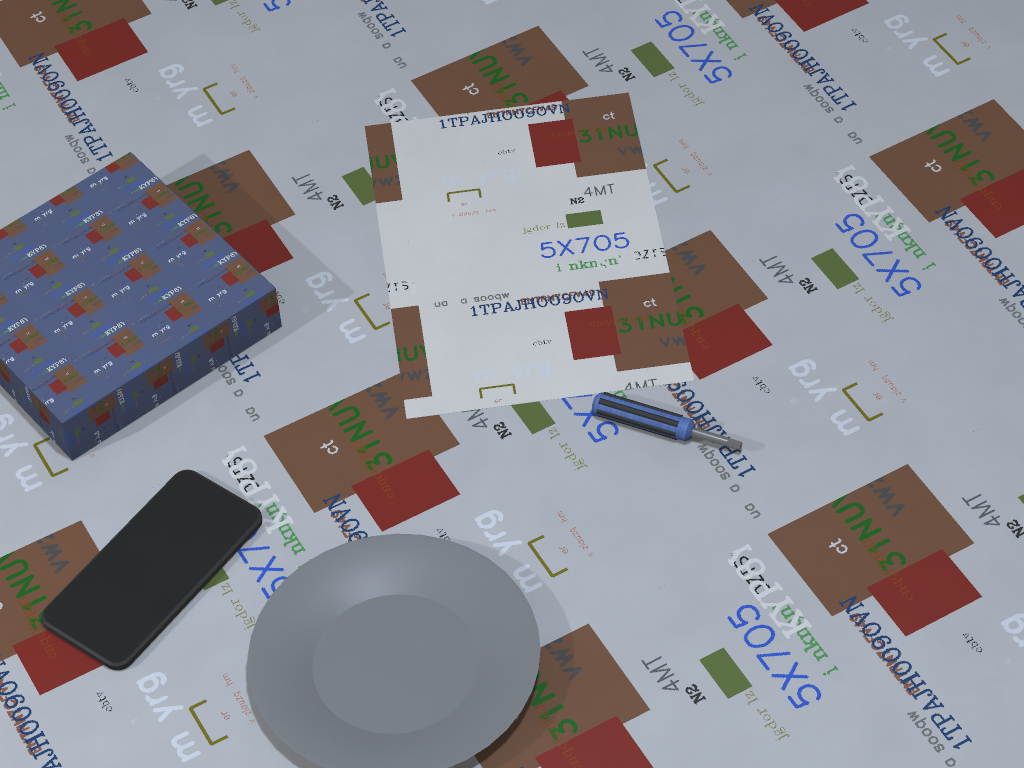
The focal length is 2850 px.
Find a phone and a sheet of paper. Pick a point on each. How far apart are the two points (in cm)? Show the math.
Phone: pixel (151, 569), depth ≈ 196.8 cm
Sheet of paper: pixel (523, 256), depth ≈ 214.6 cm
Difference in the image plane ≈ 34.1 cm
Depth difference = 214.6 − 196.8 = 17.8 cm
Straight-line distance = √(difference in the image plane² + depth difference²) = √(34.1² + 17.8²) = 38.5 cm
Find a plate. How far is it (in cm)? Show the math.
Location: (394, 654)
Opposite edges: (249, 650), (539, 650)
Size in pixels = 539 − 249 = 290 px
Actual size ≈ 19.5 cm
Depth = focal length × actual size ÷ size in pixels = 2850 × 19.5 ÷ 290 = 191.6 cm
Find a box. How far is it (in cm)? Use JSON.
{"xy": [119, 304], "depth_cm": 207.3}
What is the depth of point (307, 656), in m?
1.92
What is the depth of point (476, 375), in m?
2.08
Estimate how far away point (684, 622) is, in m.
1.93
